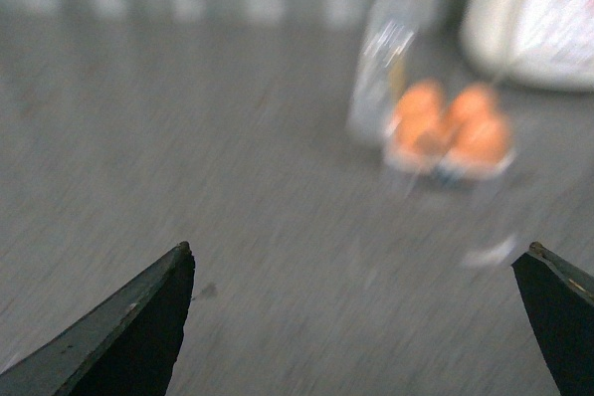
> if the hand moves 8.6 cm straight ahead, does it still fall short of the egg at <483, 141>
Yes.
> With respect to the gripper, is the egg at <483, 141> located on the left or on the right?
To center on the egg at <483, 141>, the arm must translate right.
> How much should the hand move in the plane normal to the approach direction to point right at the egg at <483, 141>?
The alignment correction needed for the egg at <483, 141> in the tool frame is 11.4 cm to the right and 5.7 cm down.
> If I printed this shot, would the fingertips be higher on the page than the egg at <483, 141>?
No.
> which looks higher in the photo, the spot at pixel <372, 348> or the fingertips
In the photo, the fingertips appear higher than the spot at pixel <372, 348>.
